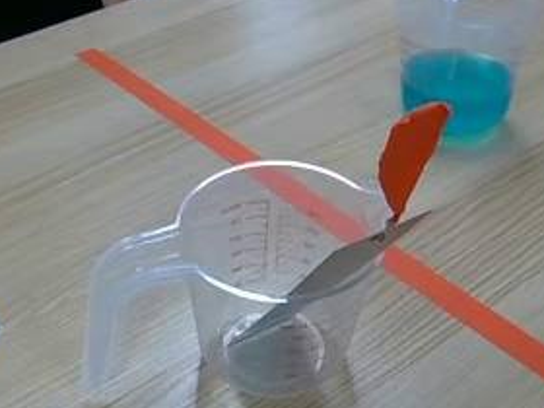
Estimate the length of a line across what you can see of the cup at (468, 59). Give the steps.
Actual size ≈ 7.7 cm
Edge pixels: (402, 47), (517, 68)
Size in pixels = √((517 − 402)² + (68 − 47)²) = 117 px
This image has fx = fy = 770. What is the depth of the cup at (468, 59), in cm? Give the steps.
Distance = focal length × actual size / size in pixels = 770 × 7.7 / 117 = 50.7 cm
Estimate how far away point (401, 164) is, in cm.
22.8
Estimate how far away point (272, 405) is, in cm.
37.5
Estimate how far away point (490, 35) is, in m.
0.48
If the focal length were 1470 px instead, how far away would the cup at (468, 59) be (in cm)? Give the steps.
Distance = focal length × actual size / size in pixels = 1470 × 7.7 / 117 = 96.7 cm
